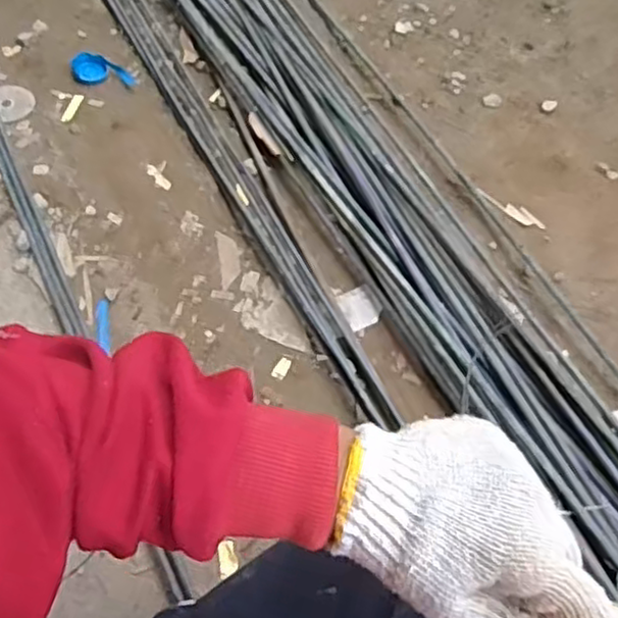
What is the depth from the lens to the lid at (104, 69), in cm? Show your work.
Opposite edges: (70, 74), (133, 75)
Physical span across the line of sight ~ 10.0 cm
Apparent span = sqrt((133 - 70)**2 + (75 - 74)**2) = 63 px
Focal length ~ 700 px
Distance = focal length * physical span / apparent span = 700 * 10.0 / 63 = 111.1 cm
